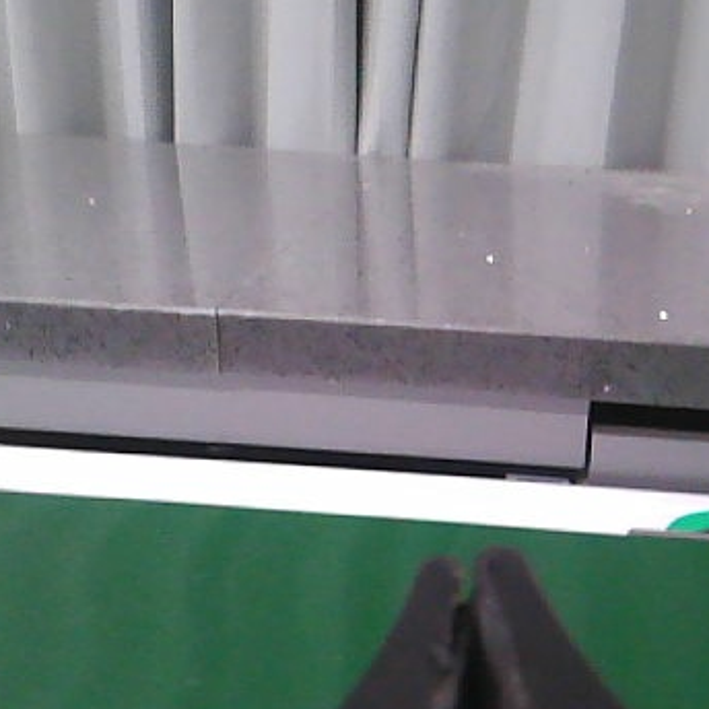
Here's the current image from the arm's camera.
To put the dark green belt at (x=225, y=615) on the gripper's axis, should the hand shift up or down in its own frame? For pointing at the dark green belt at (x=225, y=615), the required vertical shift in the gripper frame is down.
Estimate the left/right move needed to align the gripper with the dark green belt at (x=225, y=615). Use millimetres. 86mm left to line up with the dark green belt at (x=225, y=615).
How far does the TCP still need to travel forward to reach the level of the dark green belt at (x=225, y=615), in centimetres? Approximately 19.9cm.
